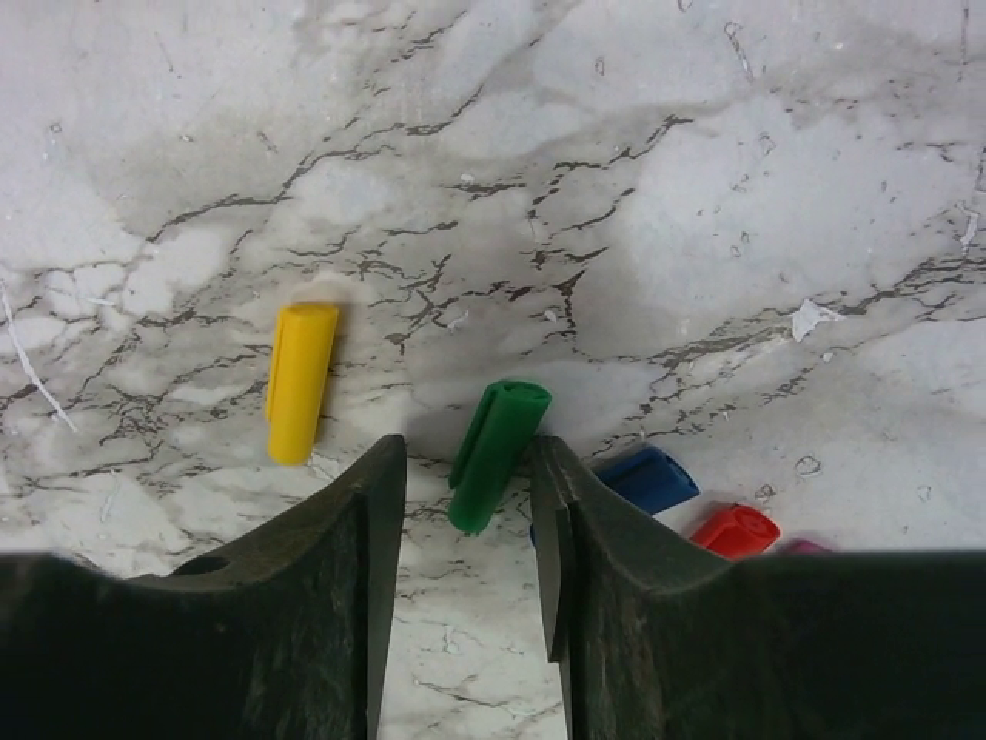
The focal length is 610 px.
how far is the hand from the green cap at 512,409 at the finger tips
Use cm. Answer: 1.7
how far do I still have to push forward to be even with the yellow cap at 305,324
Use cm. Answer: 1.4
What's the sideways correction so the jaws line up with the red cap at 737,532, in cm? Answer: right by 6.4
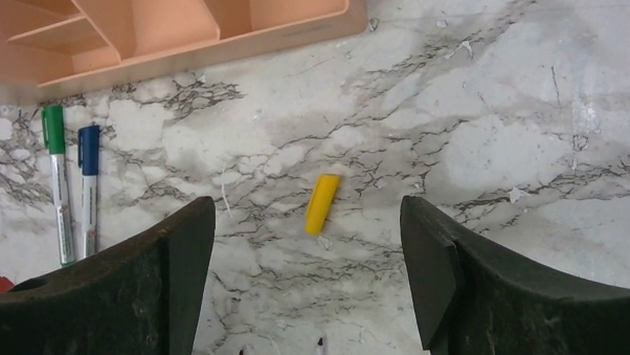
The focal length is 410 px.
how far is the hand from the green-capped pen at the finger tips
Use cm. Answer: 30.2
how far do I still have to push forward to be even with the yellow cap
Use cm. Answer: 7.3
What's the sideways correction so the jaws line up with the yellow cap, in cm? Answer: right by 0.9
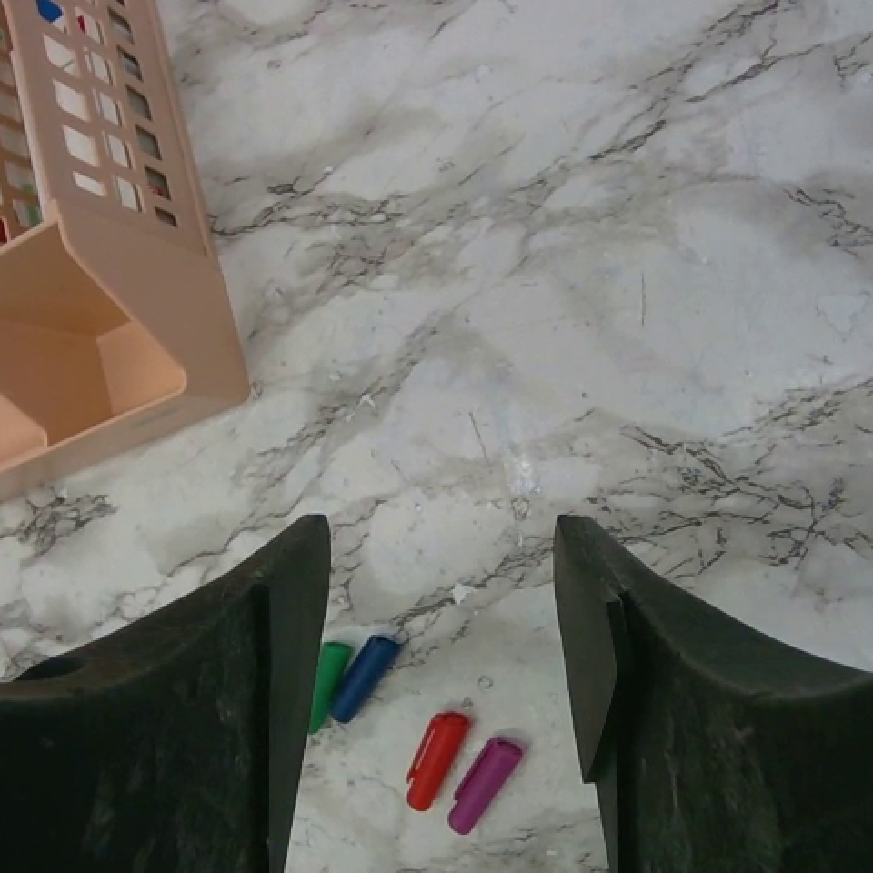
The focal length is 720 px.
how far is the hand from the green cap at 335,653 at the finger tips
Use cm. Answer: 17.8
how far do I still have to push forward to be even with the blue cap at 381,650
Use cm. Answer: 4.1
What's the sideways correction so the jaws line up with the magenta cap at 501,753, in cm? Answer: right by 1.7
